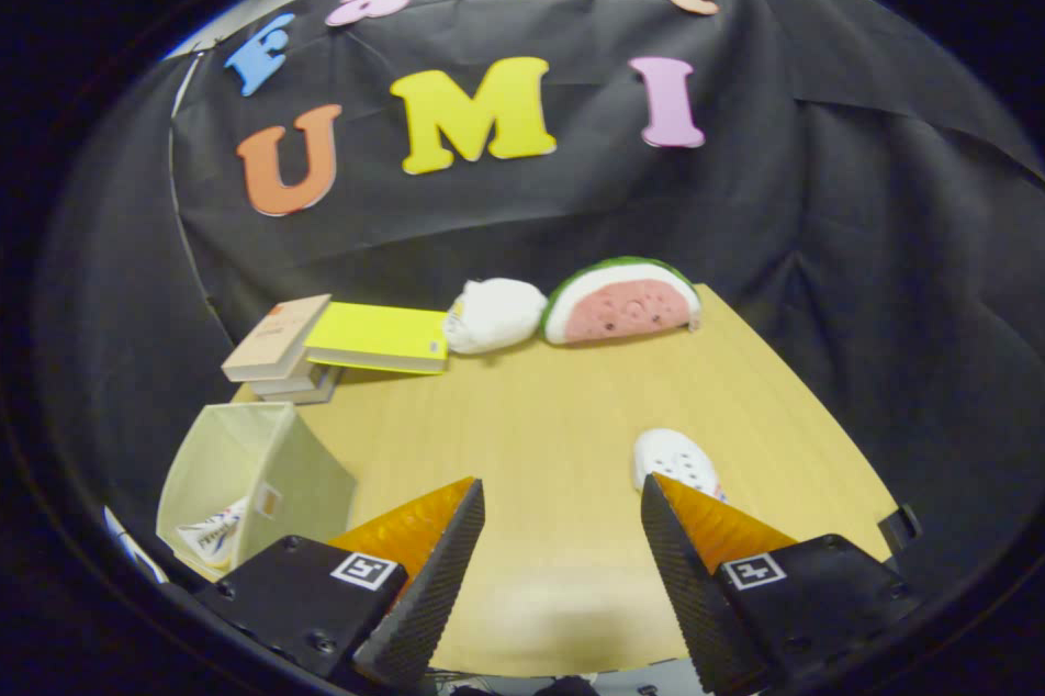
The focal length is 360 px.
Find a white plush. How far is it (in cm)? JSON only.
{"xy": [494, 313], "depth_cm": 59.4}
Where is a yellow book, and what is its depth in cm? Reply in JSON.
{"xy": [379, 338], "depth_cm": 56.1}
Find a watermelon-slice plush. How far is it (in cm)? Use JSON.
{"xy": [620, 302], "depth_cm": 61.1}
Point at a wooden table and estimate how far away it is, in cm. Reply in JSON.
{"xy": [536, 417], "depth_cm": 49.6}
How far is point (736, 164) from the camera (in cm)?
75.2
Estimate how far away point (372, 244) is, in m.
0.736
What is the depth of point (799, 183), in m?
0.779
